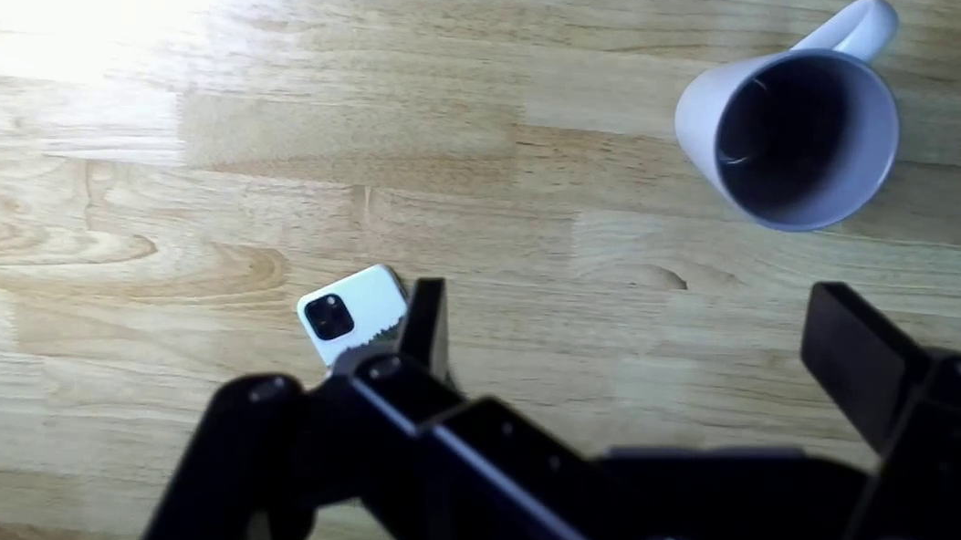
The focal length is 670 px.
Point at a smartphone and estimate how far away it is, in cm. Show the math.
Pixel: (352, 311)
Edges: (340, 279), (368, 343)
Span in pixels = sqrt((368 - 340)**2 + (343 - 279)**2) = 70 px
Actual span ~ 4.9 cm
Depth = focal length * actual span / span in pixels = 670 * 4.9 / 70 = 46.9 cm
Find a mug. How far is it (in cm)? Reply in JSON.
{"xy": [787, 115], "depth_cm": 41.6}
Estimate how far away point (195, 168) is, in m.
0.457
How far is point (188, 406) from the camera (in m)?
0.504
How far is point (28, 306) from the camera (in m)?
0.490
